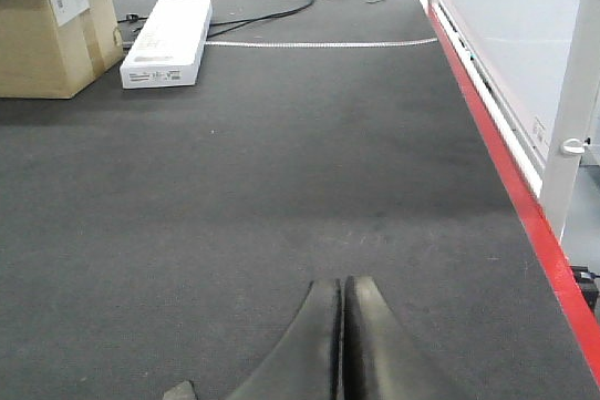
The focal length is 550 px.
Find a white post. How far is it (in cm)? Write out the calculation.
Pixel: (591, 67)
Opposite edges: (563, 82), (596, 89)
Size in pixels = sqrt((596 - 563)^2 + (89 - 82)^2) = 34 px
Physical size ≈ 3.6 cm
Distance = focal length * physical size / size in pixels = 550 * 3.6 / 34 = 58.2 cm
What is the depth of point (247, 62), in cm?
121.2
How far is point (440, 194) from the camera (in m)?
0.745
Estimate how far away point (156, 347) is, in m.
0.522
